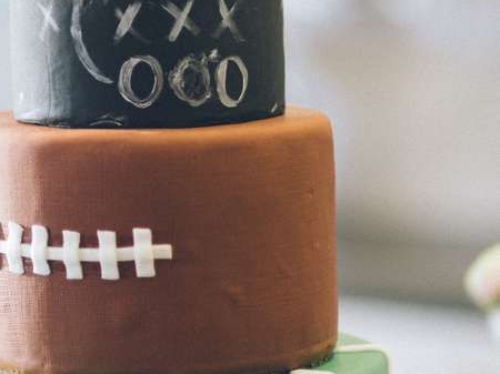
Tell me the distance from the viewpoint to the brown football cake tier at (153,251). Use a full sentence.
In this image, the depth of the brown football cake tier at (153,251) is roughly 102.5 centimetres.
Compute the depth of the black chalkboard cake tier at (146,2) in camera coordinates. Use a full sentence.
The depth of the black chalkboard cake tier at (146,2) is 102.7 centimetres.
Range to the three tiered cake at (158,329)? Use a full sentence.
Relative to the camera, the three tiered cake at (158,329) sits at a depth of 103.0 centimetres.
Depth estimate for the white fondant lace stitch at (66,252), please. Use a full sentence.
The white fondant lace stitch at (66,252) appears at a camera distance of 103.7 centimetres.
